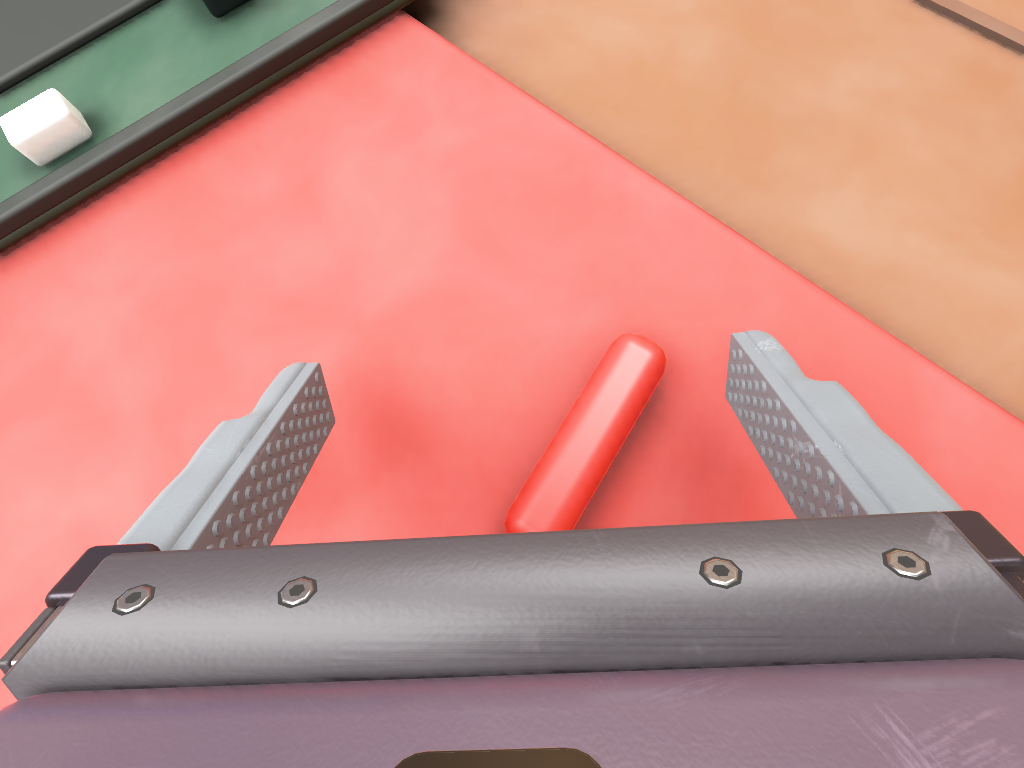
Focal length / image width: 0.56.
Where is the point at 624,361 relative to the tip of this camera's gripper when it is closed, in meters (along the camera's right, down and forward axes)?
(0.029, -0.005, 0.005)

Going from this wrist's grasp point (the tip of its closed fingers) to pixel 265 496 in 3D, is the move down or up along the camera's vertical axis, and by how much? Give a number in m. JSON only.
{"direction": "down", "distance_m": 0.026}

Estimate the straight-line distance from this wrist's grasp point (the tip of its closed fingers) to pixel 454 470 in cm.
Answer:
3.9

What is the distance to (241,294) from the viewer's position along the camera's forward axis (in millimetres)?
207

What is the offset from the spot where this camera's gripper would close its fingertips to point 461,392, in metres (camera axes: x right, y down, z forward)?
(-0.019, 0.004, 0.025)

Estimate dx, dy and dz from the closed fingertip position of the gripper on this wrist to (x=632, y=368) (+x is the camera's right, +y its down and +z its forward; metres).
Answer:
(0.031, -0.003, 0.004)

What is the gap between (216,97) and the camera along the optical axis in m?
0.221

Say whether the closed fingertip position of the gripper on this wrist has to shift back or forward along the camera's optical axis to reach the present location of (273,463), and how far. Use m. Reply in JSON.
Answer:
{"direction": "back", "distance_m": 0.033}

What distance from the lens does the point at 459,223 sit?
20.8 cm

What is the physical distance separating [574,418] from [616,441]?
0.044 ft

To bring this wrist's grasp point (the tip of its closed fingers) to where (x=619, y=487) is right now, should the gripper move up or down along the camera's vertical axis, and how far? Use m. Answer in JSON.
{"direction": "down", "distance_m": 0.032}

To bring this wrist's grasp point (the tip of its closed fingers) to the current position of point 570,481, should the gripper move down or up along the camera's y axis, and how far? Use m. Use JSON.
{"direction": "down", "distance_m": 0.028}

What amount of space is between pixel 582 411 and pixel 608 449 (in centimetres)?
1.3

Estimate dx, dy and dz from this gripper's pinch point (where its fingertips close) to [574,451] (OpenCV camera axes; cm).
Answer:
(1.4, 2.0, -0.2)

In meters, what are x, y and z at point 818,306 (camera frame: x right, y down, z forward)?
(0.098, -0.025, 0.188)

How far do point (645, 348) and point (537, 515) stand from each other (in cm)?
5.7

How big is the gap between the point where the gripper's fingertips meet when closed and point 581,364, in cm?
3.1

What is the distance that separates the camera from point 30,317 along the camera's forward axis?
0.211 m

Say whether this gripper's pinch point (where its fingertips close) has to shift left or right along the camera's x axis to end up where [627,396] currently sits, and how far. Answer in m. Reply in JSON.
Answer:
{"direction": "right", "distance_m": 0.029}

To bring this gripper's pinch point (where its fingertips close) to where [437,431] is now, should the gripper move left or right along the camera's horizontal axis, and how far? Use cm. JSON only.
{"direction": "left", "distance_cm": 2.7}
